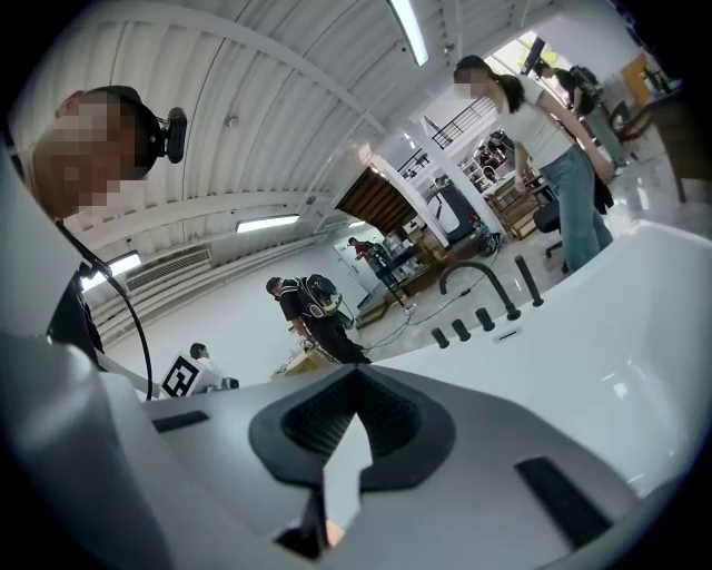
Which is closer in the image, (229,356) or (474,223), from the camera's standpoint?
(229,356)

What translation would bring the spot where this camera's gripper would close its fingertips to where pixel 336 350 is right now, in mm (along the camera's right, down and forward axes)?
(-199, 626, 1527)

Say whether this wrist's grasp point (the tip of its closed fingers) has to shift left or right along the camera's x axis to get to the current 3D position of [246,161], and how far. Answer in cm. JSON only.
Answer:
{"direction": "left", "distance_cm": 121.8}

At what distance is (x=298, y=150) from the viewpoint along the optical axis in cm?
178.9

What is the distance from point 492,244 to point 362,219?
10.327 feet

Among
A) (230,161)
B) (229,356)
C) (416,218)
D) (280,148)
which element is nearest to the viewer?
(230,161)

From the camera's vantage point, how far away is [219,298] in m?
2.433

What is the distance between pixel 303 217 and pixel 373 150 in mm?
1870

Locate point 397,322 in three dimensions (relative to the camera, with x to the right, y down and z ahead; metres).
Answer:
(0.664, 0.634, 2.652)

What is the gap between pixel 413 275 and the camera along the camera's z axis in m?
3.082

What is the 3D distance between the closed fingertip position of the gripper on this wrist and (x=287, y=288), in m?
1.570

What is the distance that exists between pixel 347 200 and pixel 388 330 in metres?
3.090

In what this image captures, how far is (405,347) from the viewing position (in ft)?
6.136

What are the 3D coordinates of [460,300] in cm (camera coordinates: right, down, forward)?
(124.2, 20.2, 183.8)

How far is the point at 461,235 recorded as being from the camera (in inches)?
110.16

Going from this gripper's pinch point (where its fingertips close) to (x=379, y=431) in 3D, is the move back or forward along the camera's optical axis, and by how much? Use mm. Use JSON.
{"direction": "back", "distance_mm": 32}

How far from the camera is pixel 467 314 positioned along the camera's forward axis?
1.515 m

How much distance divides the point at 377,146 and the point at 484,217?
2.167 metres

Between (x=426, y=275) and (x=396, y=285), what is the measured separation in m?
0.629

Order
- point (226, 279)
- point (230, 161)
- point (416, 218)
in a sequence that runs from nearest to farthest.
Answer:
point (230, 161) → point (226, 279) → point (416, 218)

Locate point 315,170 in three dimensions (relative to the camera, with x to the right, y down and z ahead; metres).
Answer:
(-0.661, -1.794, 2.356)

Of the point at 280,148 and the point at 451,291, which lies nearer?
the point at 280,148

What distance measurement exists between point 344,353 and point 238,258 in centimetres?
277.7

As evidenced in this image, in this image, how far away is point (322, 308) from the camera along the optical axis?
1465 millimetres

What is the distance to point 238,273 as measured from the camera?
275.6cm

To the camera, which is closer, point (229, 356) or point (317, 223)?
point (229, 356)

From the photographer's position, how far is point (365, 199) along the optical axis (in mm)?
3841
